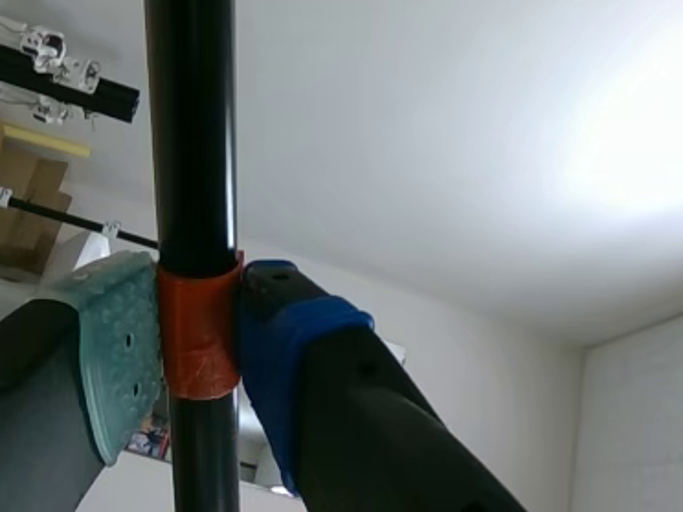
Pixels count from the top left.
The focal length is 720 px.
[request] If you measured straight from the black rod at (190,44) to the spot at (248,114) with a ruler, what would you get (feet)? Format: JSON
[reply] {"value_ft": 6}
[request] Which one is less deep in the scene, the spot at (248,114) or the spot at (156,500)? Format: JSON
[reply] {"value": "spot at (248,114)"}
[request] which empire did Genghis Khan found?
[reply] The Mongol Empire
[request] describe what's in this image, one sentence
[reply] A gripper with one teal pad and one blue-covered finger is closed around a red-orange band on a black pole, with a white ceiling and walls behind.
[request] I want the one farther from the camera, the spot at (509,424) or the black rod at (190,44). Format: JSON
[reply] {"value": "spot at (509,424)"}
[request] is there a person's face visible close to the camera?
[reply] No, no face up close.
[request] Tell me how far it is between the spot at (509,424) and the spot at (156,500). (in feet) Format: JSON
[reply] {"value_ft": 4}
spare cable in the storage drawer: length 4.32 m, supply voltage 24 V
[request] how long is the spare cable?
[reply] 4.32 m
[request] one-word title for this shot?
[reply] Grip
